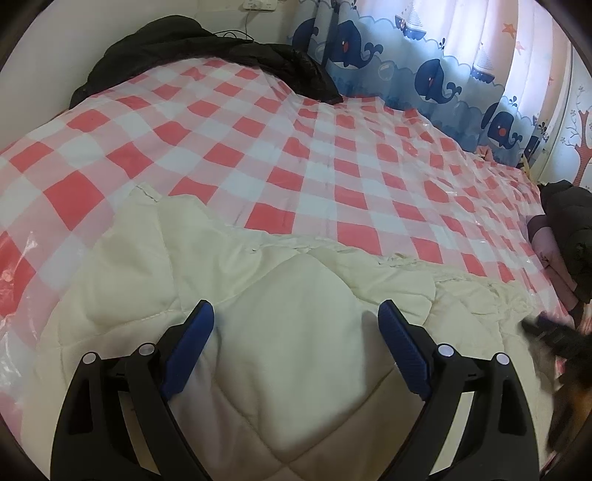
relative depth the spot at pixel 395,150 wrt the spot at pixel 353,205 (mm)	192
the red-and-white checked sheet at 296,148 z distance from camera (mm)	424
